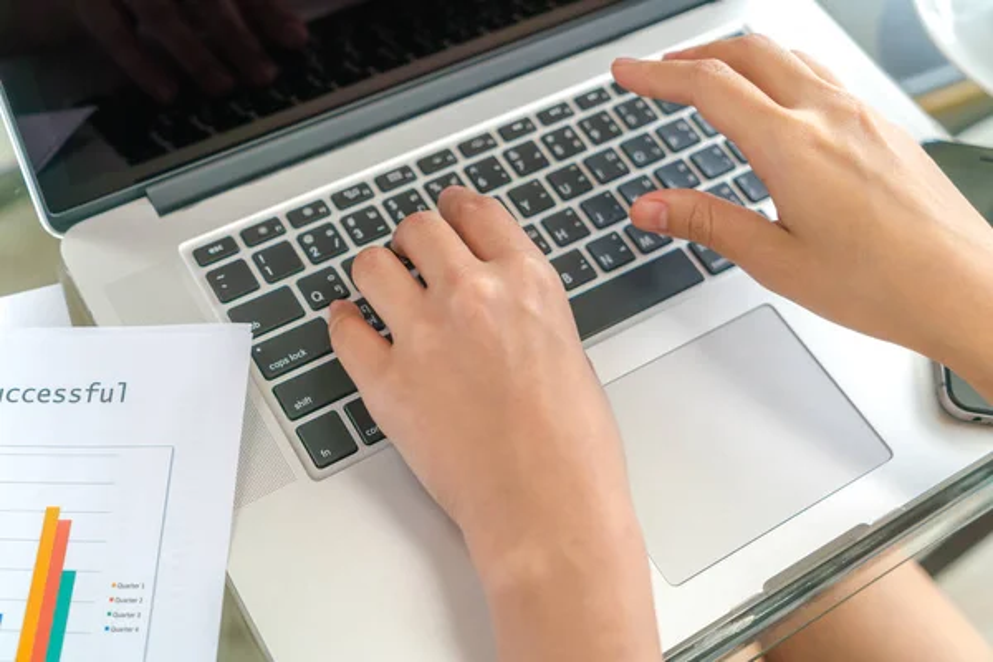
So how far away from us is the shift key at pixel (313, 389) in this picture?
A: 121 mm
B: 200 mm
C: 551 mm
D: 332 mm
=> C
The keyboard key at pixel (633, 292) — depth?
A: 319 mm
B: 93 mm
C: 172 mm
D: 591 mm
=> D
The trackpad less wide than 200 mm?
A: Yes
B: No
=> A
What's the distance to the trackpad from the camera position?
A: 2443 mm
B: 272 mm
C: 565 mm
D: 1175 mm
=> C
